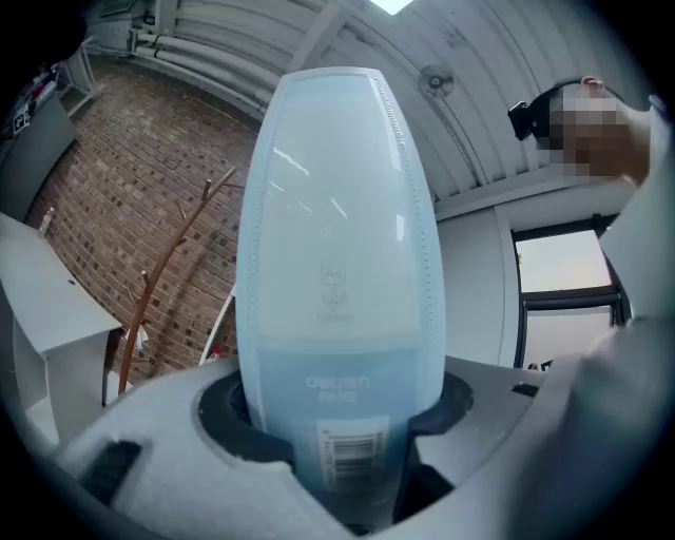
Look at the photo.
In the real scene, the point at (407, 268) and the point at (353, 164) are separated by 6.0 cm, point to point.
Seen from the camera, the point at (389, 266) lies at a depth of 6.8 cm.
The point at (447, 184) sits 133.3 cm from the camera.
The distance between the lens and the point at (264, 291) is 6.5 cm.
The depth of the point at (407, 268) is 6.8 cm.
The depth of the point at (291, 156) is 7.5 cm.
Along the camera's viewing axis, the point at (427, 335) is 6.3 cm out.
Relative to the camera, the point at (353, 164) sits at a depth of 7.4 cm.
